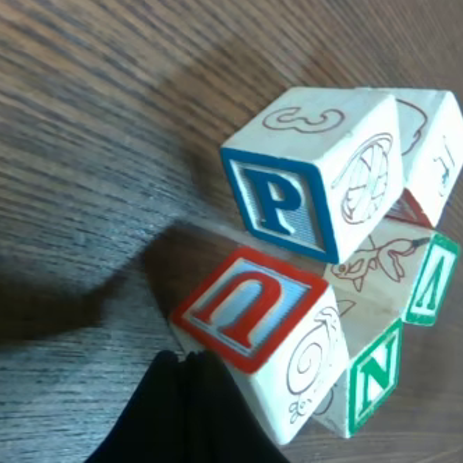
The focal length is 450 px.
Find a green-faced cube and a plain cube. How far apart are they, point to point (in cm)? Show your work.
Green-faced cube: at (399, 268), depth ~ 14.0 cm
Plain cube: at (435, 141), depth ~ 12.1 cm
Difference in the image plane ~ 3.6 cm
Depth difference = 14.0 - 12.1 = 1.9 cm
Straight-line distance = sqrt(difference in the image plane**2 + depth difference**2) = sqrt(3.6**2 + 1.9**2) = 4.1 cm
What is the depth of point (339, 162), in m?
0.093
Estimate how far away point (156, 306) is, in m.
0.110
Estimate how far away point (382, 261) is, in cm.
14.4
